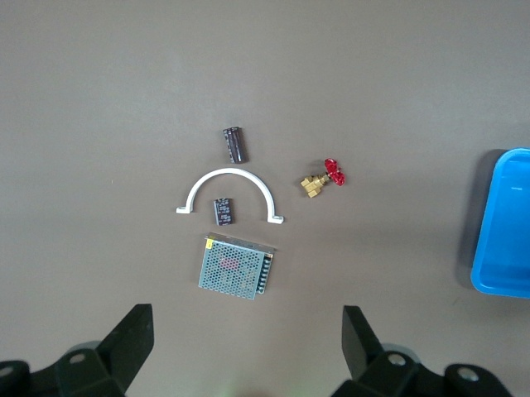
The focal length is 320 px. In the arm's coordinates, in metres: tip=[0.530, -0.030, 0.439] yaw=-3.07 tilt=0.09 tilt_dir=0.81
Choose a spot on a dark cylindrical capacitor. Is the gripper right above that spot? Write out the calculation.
Dark cylindrical capacitor: pixel (234, 144)
Spot straight below the gripper: (278, 199)
Offset right in the image ≈ -0.075 m
Offset up in the image ≈ 0.104 m
Image right, in the arm's axes = (cos(yaw), sin(yaw)) = (cos(-3.07), sin(-3.07)) = (-0.997, -0.072)
Image up, in the arm's axes = (-sin(yaw), cos(yaw)) = (0.072, -0.997)
Move = offset right × image right + offset up × image up = -0.075 × (-0.997, -0.072) + 0.104 × (0.072, -0.997) = (0.082, -0.098) m
Target = tip + move = (0.530, -0.030) + (0.082, -0.098) = (0.612, -0.128) m
Distance to move = √(0.082² + (-0.098)²) = 0.128 m
Lined up (within 0.02 m)? 0.128 ≥ 0.02, so no
